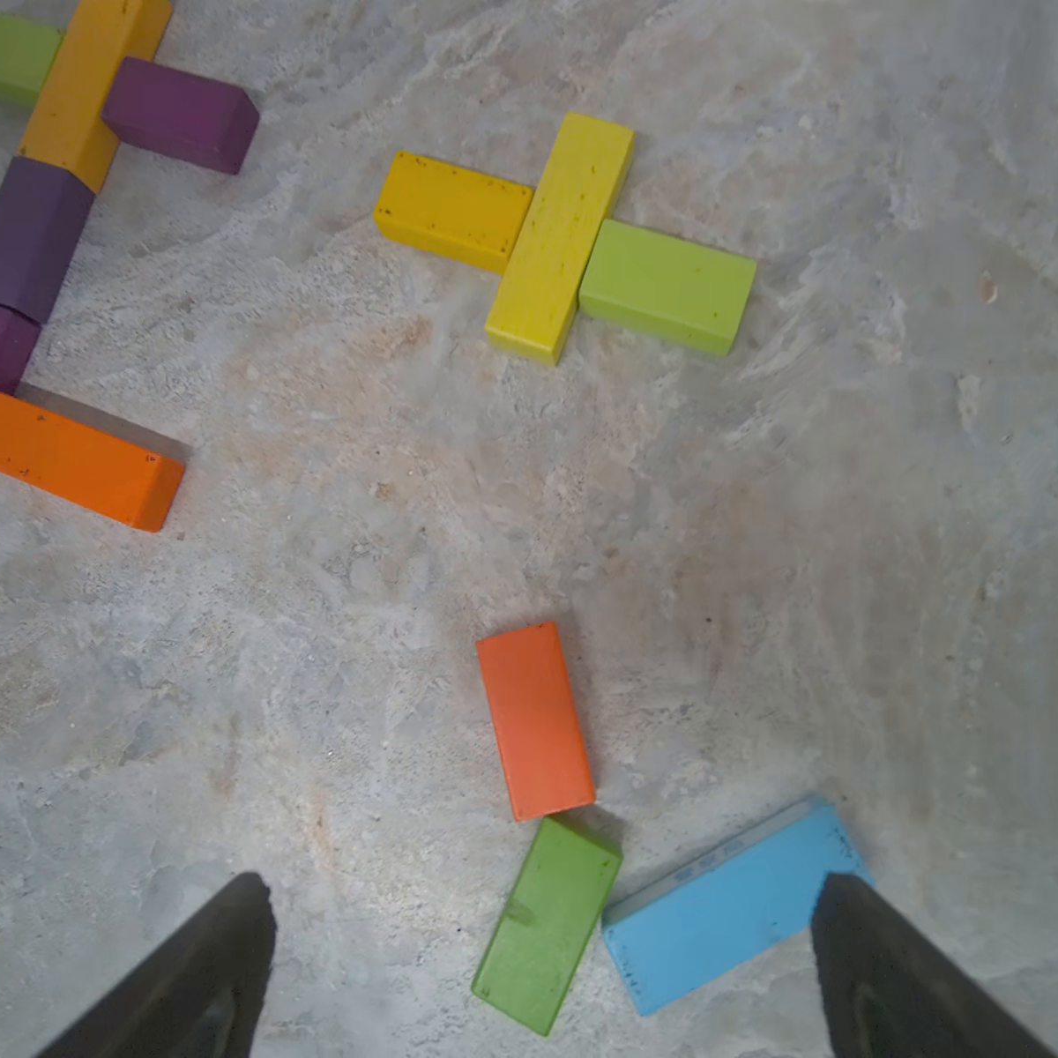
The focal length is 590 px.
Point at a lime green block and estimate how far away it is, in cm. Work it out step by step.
Pixel: (560, 894)
Edge pixels: (505, 907), (587, 942)
Span in pixels = √((587 - 505)² + (942 - 907)²) = 89 px
Physical span ≈ 3.0 cm
Depth = focal length · physical span / span in pixels = 590 · 3.0 / 89 = 19.9 cm
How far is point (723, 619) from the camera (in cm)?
22.4
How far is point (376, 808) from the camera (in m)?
0.228
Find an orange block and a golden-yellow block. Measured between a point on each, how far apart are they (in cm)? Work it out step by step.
Orange block: pixel (18, 438), depth ≈ 24.7 cm
Golden-yellow block: pixel (583, 178), depth ≈ 23.6 cm
Gap in the image plane ≈ 25.3 cm
Depth gap = 24.7 - 23.6 = 1.1 cm
Total distance = √(gap in the image plane² + depth gap²) = √(25.3² + 1.1²) = 25.3 cm
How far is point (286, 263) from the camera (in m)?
0.261
